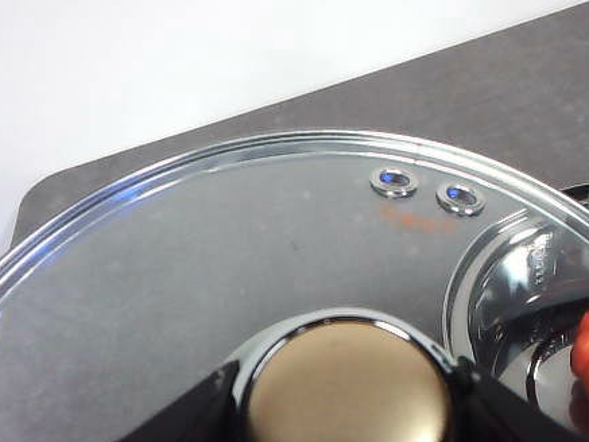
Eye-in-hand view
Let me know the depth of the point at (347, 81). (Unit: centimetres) The depth is 87.7 centimetres.
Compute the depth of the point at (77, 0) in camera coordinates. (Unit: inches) About 29.3 inches.
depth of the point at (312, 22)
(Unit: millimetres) Maybe 795 millimetres.
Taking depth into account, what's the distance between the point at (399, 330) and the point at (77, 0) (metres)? Around 0.740 metres.
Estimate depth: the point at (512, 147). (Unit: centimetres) The depth is 68.8 centimetres.
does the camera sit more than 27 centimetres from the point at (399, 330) Nope
